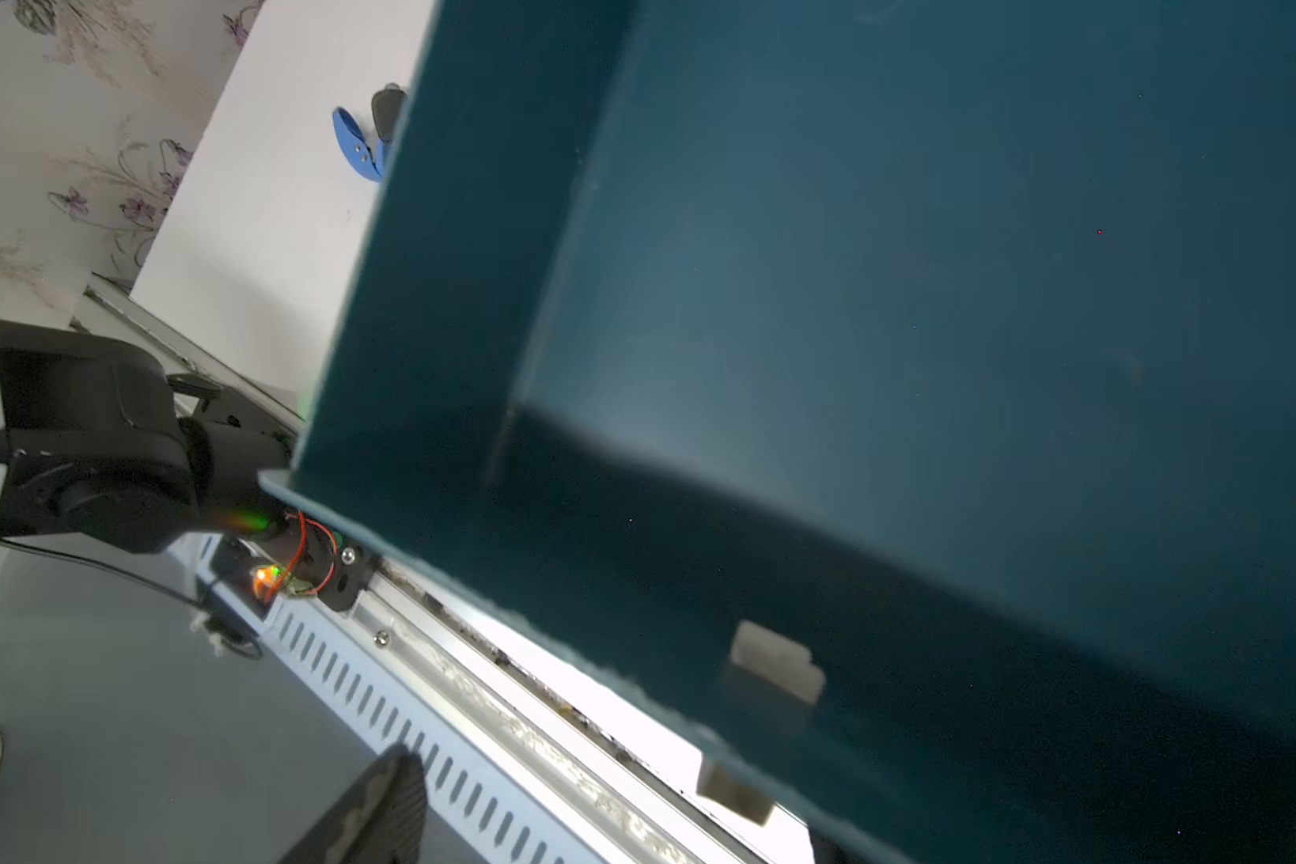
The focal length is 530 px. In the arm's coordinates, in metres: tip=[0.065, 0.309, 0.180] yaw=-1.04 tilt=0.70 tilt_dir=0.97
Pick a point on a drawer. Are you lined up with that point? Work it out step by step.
Drawer: pixel (907, 328)
Where the gripper would land if lowered straight down: (724, 646)
Error right in the picture: about 0.060 m
Error up in the picture: about 0.084 m
Picture right, in the arm's axes = (cos(yaw), sin(yaw)) = (cos(-1.04), sin(-1.04)) = (0.506, -0.862)
Picture up, in the arm's axes = (-sin(yaw), cos(yaw)) = (0.862, 0.506)
Move = error right * picture right + error up * picture up = 0.060 * (0.506, -0.862) + 0.084 * (0.862, 0.506) = (0.103, -0.009) m
Goal = tip + move = (0.065, 0.309) + (0.103, -0.009) = (0.168, 0.300) m
Length of the move = sqrt(0.103^2 + (-0.009)^2) = 0.103 m
Lined up (within 0.02 m)? 0.103 >= 0.02, so no
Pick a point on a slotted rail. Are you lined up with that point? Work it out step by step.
Slotted rail: pixel (498, 813)
Where the gripper would land if lowered straight down: (724, 646)
Error right in the picture: about -0.118 m
Error up in the picture: about -0.086 m
Picture right, in the arm's axes = (cos(yaw), sin(yaw)) = (cos(-1.04), sin(-1.04)) = (0.506, -0.862)
Picture up, in the arm's axes = (-sin(yaw), cos(yaw)) = (0.862, 0.506)
Move = error right * picture right + error up * picture up = -0.118 * (0.506, -0.862) + (-0.086) * (0.862, 0.506) = (-0.134, 0.058) m
Goal = tip + move = (0.065, 0.309) + (-0.134, 0.058) = (-0.069, 0.367) m
Length of the move = sqrt((-0.134)^2 + 0.058^2) = 0.146 m
Lined up (within 0.02 m)? 0.146 >= 0.02, so no
